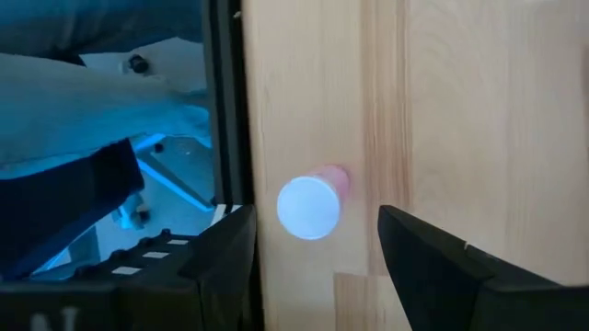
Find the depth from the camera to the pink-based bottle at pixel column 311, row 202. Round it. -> around 12 centimeters
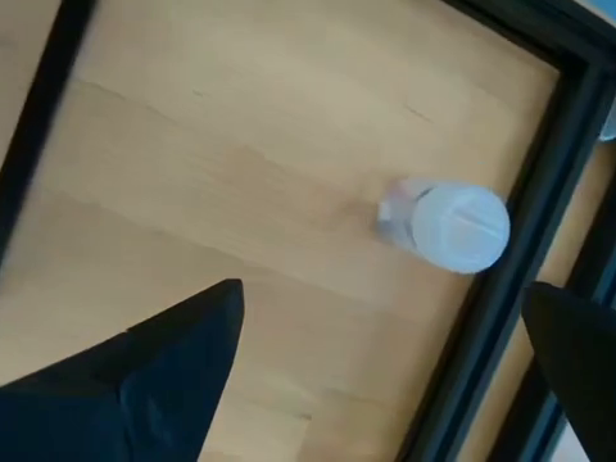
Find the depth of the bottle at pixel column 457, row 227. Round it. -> around 15 centimeters
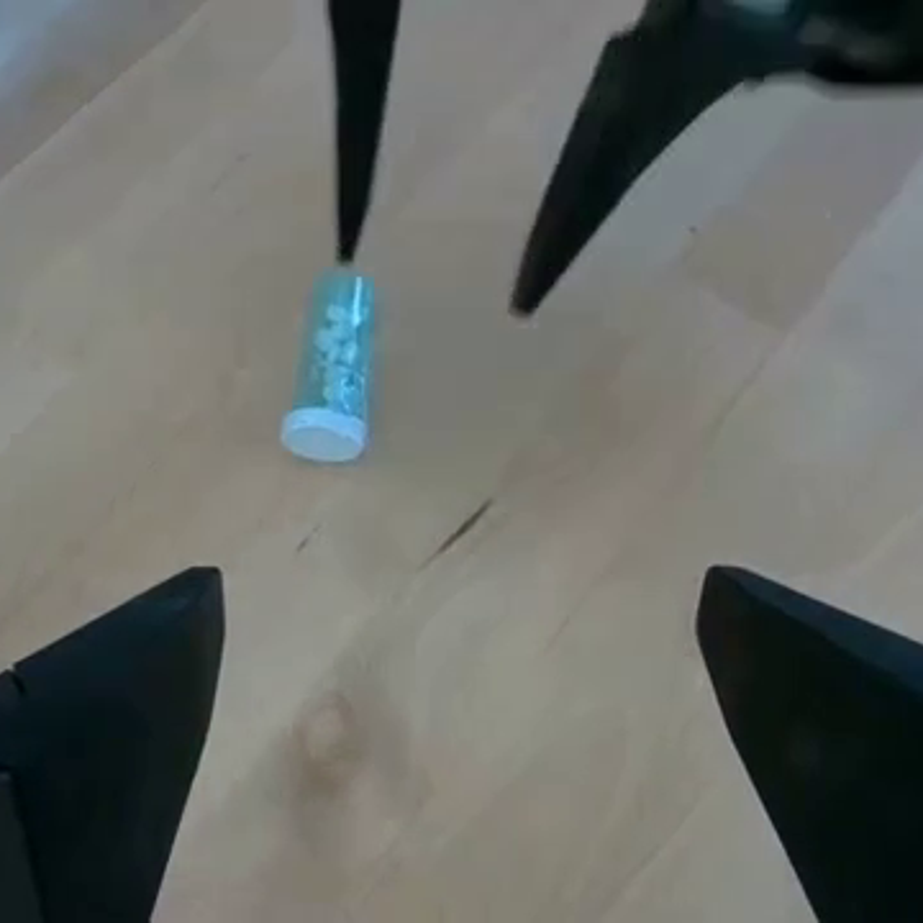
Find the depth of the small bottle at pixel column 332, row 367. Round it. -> around 27 centimeters
